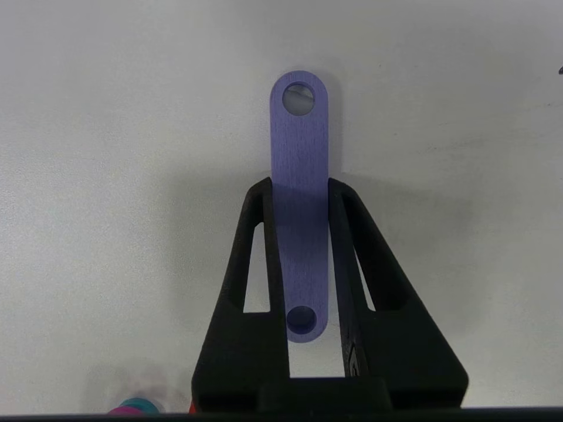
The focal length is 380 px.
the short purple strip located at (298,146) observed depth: 111 mm
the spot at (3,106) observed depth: 124 mm
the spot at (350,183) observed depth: 125 mm
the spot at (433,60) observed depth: 119 mm
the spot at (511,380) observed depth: 135 mm
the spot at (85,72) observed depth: 122 mm
